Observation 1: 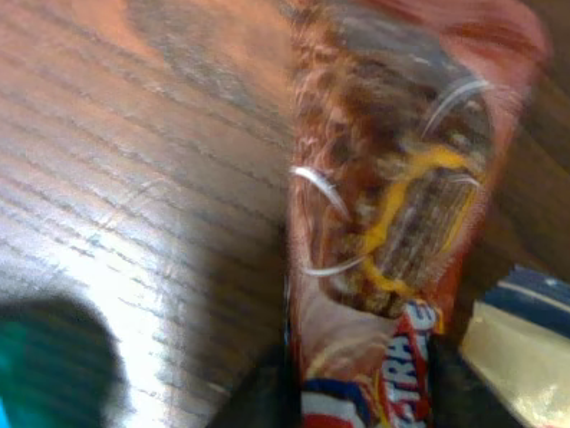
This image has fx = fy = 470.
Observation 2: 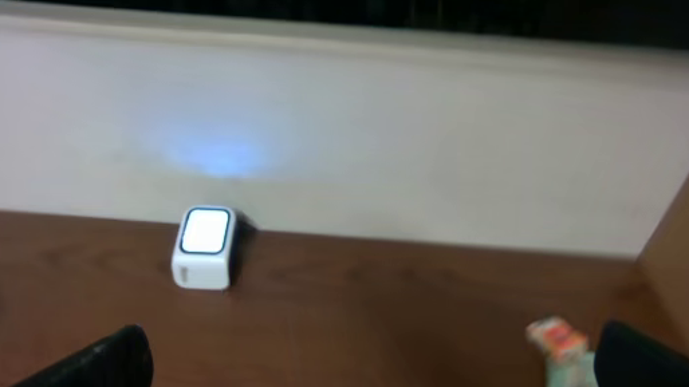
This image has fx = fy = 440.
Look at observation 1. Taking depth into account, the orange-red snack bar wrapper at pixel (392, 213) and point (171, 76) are 5 cm apart.
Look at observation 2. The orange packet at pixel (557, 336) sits 64 cm from the camera.
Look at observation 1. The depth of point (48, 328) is 10 cm.
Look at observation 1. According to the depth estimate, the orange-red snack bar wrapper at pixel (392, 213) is 8 cm from the camera.
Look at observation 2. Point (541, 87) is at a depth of 62 cm.
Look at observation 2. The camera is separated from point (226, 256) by 70 cm.
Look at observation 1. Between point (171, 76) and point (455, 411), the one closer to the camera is point (455, 411).
